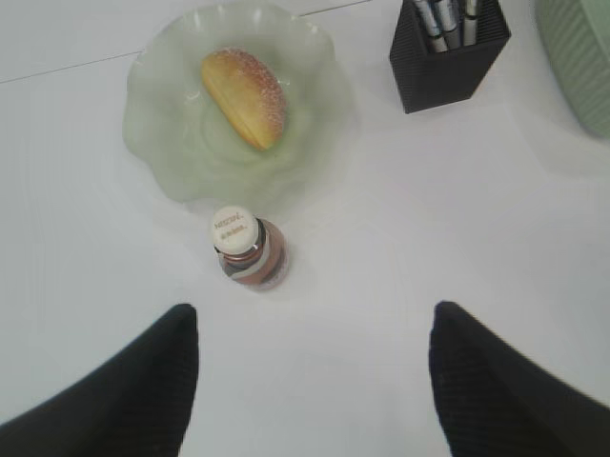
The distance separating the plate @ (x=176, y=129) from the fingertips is forty-one centimetres.
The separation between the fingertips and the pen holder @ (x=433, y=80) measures thirty-seven centimetres.
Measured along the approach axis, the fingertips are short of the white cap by eighteen centimetres.
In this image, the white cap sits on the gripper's left.
